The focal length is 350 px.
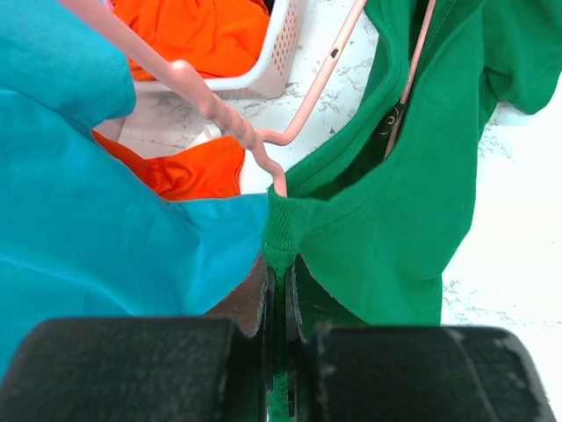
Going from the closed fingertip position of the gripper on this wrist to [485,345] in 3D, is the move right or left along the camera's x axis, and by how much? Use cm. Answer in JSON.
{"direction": "right", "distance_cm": 2.1}

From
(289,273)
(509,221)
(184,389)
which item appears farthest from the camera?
(509,221)

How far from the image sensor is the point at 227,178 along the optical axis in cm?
47.6

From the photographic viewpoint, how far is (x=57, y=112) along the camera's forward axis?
30.6cm

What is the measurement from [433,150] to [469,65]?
59mm

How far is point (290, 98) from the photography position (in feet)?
1.511

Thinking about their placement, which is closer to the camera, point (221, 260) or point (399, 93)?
point (399, 93)

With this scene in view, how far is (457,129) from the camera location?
22.6 centimetres

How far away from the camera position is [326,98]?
43.7 cm

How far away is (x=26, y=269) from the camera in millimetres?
314

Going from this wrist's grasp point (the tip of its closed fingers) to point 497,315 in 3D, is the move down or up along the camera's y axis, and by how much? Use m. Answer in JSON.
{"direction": "down", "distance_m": 0.076}

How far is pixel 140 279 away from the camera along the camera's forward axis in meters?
0.384

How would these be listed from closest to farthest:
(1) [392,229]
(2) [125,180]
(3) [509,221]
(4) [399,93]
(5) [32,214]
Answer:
(4) [399,93] < (1) [392,229] < (5) [32,214] < (3) [509,221] < (2) [125,180]

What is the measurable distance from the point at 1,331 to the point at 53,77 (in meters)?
0.240

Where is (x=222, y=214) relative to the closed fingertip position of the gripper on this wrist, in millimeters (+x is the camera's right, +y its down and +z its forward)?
(-81, -17, 303)

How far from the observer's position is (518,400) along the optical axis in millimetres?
30

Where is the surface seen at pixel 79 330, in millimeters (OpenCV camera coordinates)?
(-21, 12, 34)

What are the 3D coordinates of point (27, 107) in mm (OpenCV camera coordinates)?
(-214, -87, 282)

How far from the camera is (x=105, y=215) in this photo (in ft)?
1.178

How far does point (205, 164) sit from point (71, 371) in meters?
0.468

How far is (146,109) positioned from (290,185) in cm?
54.7

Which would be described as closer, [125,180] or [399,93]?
[399,93]

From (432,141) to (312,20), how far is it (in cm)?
33.6

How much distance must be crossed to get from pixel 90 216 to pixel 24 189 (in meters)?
0.064

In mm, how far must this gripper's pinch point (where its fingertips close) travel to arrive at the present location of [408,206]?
114

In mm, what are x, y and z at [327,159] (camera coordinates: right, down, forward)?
(17, -21, 140)

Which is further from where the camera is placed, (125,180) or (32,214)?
(125,180)
